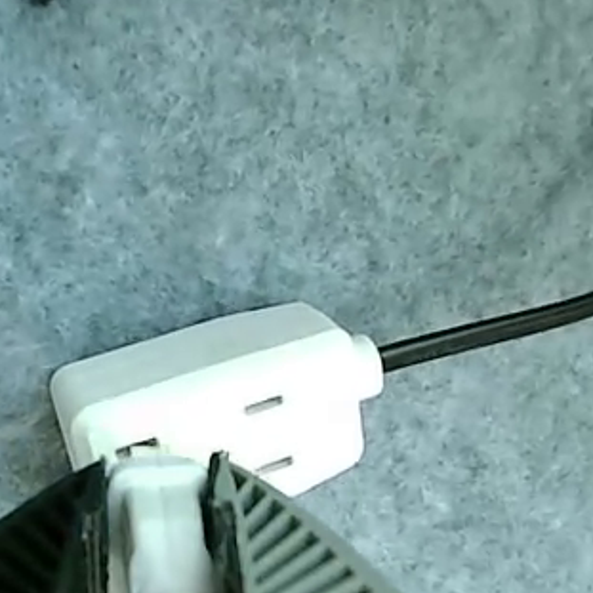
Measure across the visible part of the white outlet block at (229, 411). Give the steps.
Physical span ~ 5.5 cm
Edges: (66, 448), (381, 378)
Span in pixels = sqrt((381 - 66)**2 + (448 - 378)**2) = 323 px
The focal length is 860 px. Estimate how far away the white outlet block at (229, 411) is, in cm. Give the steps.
Distance from the camera = focal length * physical span / span in pixels = 860 * 5.5 / 323 = 14.6 cm
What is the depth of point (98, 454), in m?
0.13
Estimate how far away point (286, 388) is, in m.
0.14
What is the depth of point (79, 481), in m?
0.13
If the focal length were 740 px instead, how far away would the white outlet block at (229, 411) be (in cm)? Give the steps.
Distance from the camera = focal length * physical span / span in pixels = 740 * 5.5 / 323 = 12.6 cm
